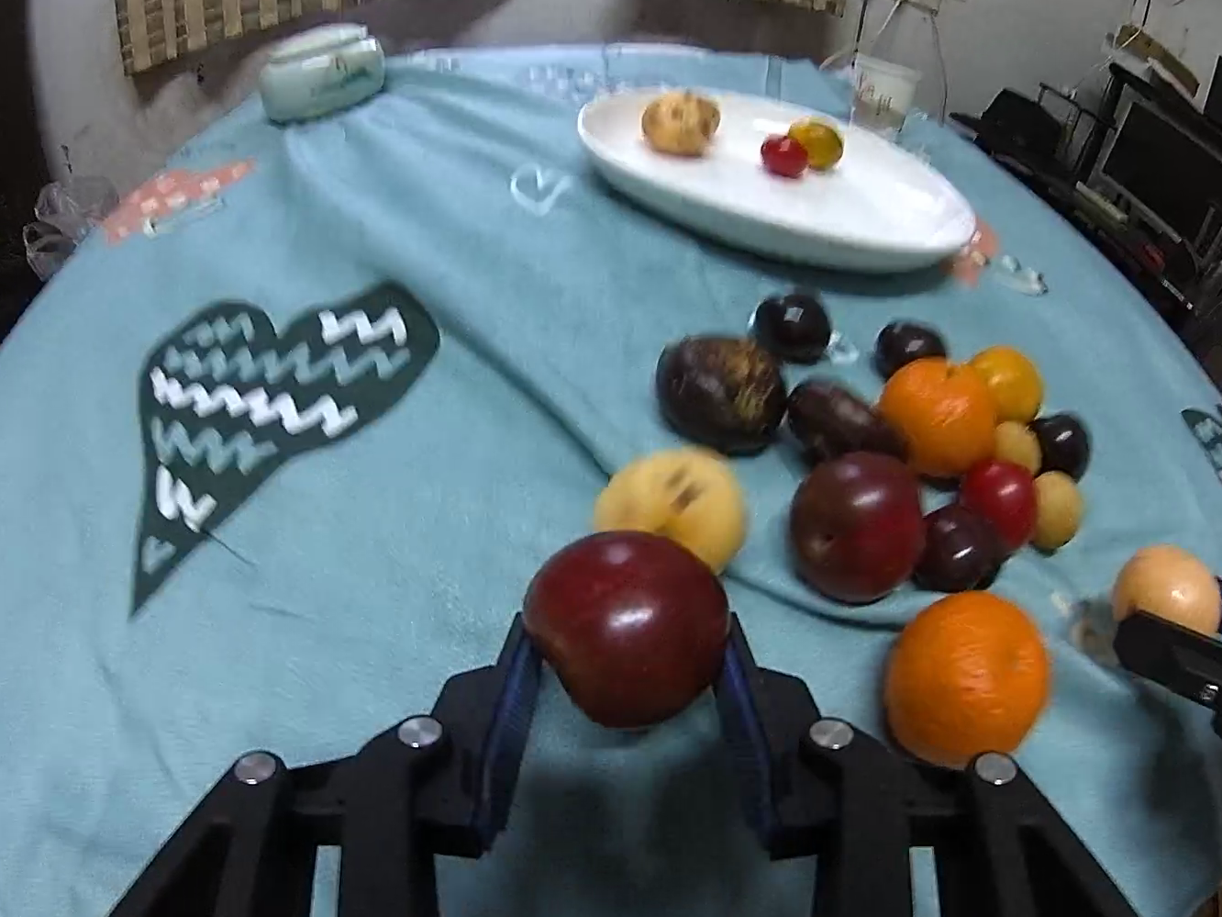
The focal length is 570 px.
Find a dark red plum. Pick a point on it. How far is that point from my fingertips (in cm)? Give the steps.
Where the fingertips would meet: at (621, 629), depth ≈ 13.1 cm
Dark red plum: at (626, 628), depth ≈ 9.7 cm
Ahead = object depth - fingertip depth = 9.7 - 13.1 = -3.4 cm
Right of the fingertips ≈ 0.1 cm
Down from the fingertips ≈ -0.9 cm
Straight-line distance = sqrt(ahead^2 + right^2 + down^2) = sqrt((-3.4)^2 + 0.1^2 + (-0.9)^2) = 3.5 cm
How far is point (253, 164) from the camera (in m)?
0.335
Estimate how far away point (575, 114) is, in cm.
39.3
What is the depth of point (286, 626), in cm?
13.2
